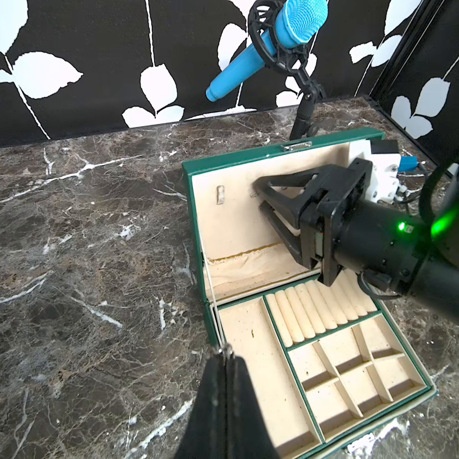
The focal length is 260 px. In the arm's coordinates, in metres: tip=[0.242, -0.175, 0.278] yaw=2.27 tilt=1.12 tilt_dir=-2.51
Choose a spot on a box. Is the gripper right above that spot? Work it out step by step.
Box: pixel (338, 373)
Going straight down, the gripper lands at: (199, 409)
Error right in the picture ≈ 0.160 m
Error up in the picture ≈ 0.030 m
Picture right, in the arm's axes = (cos(yaw), sin(yaw)) = (cos(2.27), sin(2.27)) = (-0.644, 0.765)
Picture up, in the arm's axes = (-sin(yaw), cos(yaw)) = (-0.765, -0.644)
Move = error right × picture right + error up × picture up = 0.160 × (-0.644, 0.765) + 0.030 × (-0.765, -0.644) = (-0.126, 0.103) m
New position = tip + move = (0.242, -0.175) + (-0.126, 0.103) = (0.116, -0.072) m
Distance to move = √((-0.126)² + 0.103²) = 0.163 m
Lined up (within 0.02 m)? 0.163 ≥ 0.02, so no
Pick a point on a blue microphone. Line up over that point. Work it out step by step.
Blue microphone: pixel (303, 15)
Going straight down, the gripper lands at: (199, 409)
Error right in the picture ≈ 0.088 m
Error up in the picture ≈ 0.334 m
Picture right, in the arm's axes = (cos(yaw), sin(yaw)) = (cos(2.27), sin(2.27)) = (-0.644, 0.765)
Picture up, in the arm's axes = (-sin(yaw), cos(yaw)) = (-0.765, -0.644)
Move = error right × picture right + error up × picture up = 0.088 × (-0.644, 0.765) + 0.334 × (-0.765, -0.644) = (-0.312, -0.148) m
New position = tip + move = (0.242, -0.175) + (-0.312, -0.148) = (-0.070, -0.323) m
Distance to move = √((-0.312)² + (-0.148)²) = 0.345 m
Lined up before the move (within 0.02 m)? 0.345 ≥ 0.02, so no
